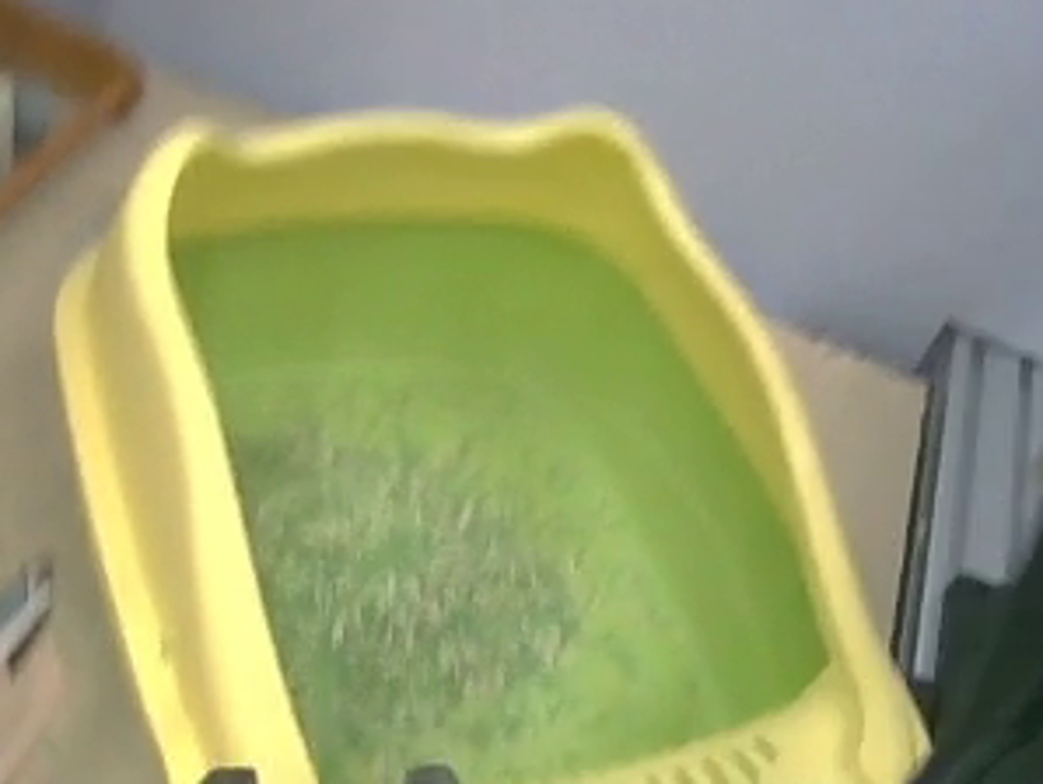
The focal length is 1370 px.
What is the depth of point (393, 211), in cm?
61.3
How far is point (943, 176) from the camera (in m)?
0.730
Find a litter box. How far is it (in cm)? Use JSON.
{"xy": [453, 481], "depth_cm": 64.0}
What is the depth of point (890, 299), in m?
0.792
